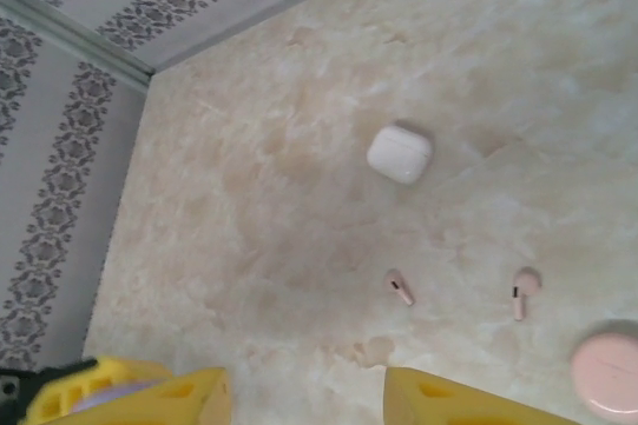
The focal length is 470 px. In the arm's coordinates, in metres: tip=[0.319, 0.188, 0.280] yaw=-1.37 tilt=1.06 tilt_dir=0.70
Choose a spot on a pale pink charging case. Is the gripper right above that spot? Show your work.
Pale pink charging case: pixel (623, 379)
Spot straight below the gripper: (585, 408)
Error right in the image ≈ 0.022 m
Error up in the image ≈ 0.015 m
Image right, in the arm's axes = (cos(yaw), sin(yaw)) = (cos(-1.37), sin(-1.37)) = (0.199, -0.980)
Image up, in the arm's axes = (-sin(yaw), cos(yaw)) = (0.980, 0.199)
Move = error right × image right + error up × image up = 0.022 × (0.199, -0.980) + 0.015 × (0.980, 0.199) = (0.019, -0.019) m
Target = tip + move = (0.319, 0.188) + (0.019, -0.019) = (0.338, 0.169) m
Distance to move = √(0.019² + (-0.019)²) = 0.027 m
Lined up (within 0.02 m)? 0.027 ≥ 0.02, so no
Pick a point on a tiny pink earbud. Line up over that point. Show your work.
Tiny pink earbud: pixel (528, 285)
Spot straight below the gripper: (585, 408)
Error right in the image ≈ -0.019 m
Error up in the image ≈ 0.080 m
Image right, in the arm's axes = (cos(yaw), sin(yaw)) = (cos(-1.37), sin(-1.37)) = (0.199, -0.980)
Image up, in the arm's axes = (-sin(yaw), cos(yaw)) = (0.980, 0.199)
Move = error right × image right + error up × image up = -0.019 × (0.199, -0.980) + 0.080 × (0.980, 0.199) = (0.075, 0.035) m
Target = tip + move = (0.319, 0.188) + (0.075, 0.035) = (0.394, 0.223) m
Distance to move = √(0.075² + 0.035²) = 0.083 m
Lined up before moving (within 0.02 m)? 0.083 ≥ 0.02, so no
